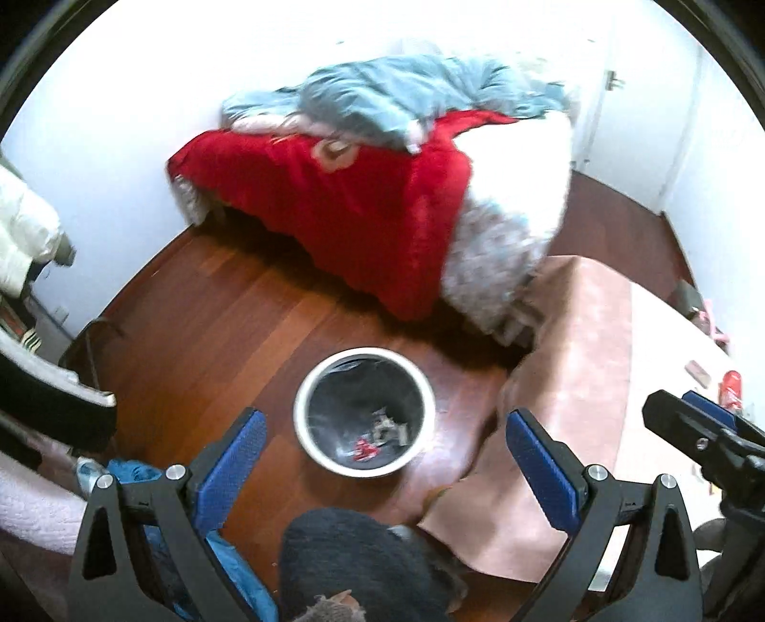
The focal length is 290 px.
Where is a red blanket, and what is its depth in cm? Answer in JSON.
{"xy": [344, 201], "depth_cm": 71.6}
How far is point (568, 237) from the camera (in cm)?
129.5
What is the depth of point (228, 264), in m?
1.15
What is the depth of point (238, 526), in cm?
57.5
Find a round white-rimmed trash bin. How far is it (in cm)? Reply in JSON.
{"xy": [306, 383], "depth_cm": 54.2}
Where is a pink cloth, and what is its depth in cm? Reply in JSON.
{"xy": [573, 363], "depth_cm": 37.0}
